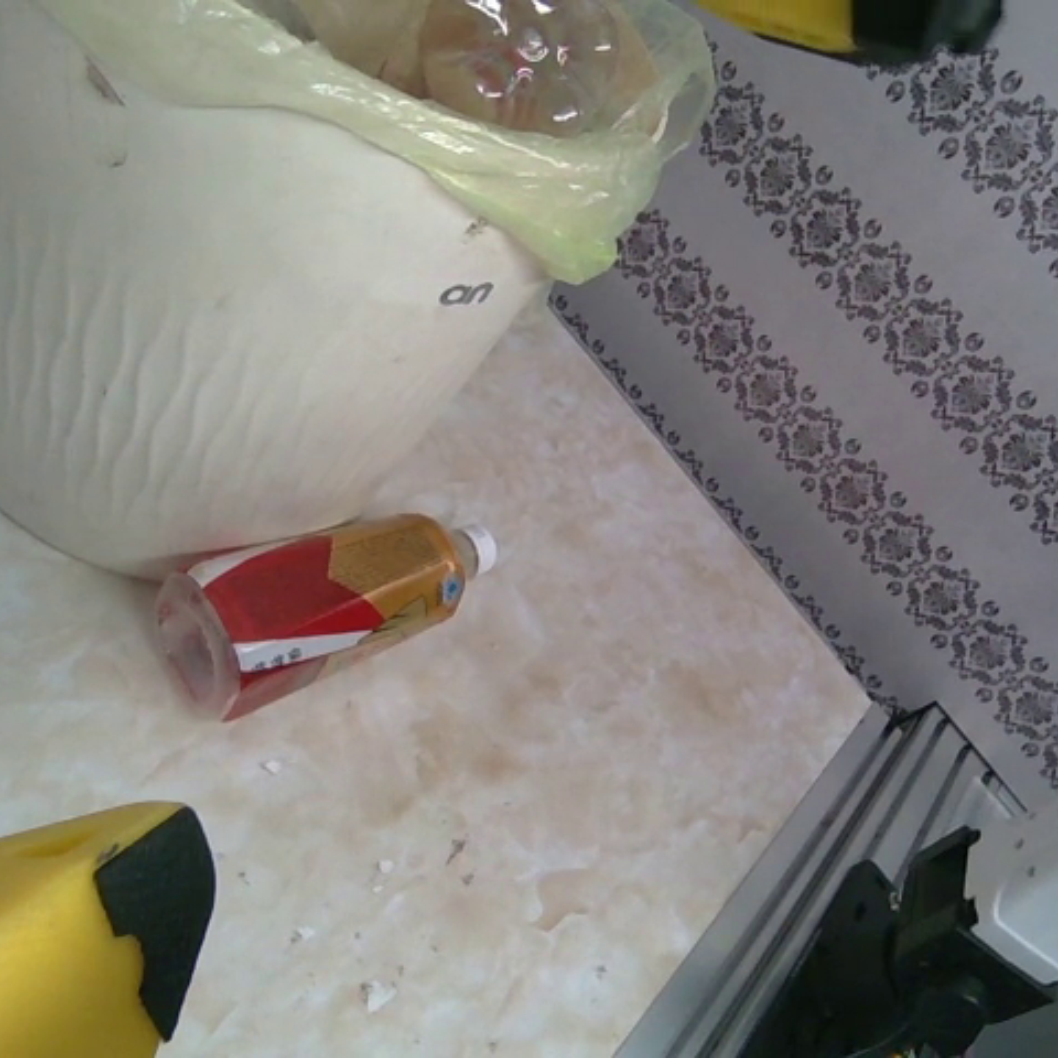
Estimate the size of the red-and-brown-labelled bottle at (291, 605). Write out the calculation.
Actual size ≈ 15.3 cm
Opposite edges: (170, 663), (452, 529)
Size in the image = √((452 − 170)² + (663 − 529)²) = 312 px
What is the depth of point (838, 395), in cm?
74.2
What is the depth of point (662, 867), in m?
0.514
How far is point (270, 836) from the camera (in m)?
0.399
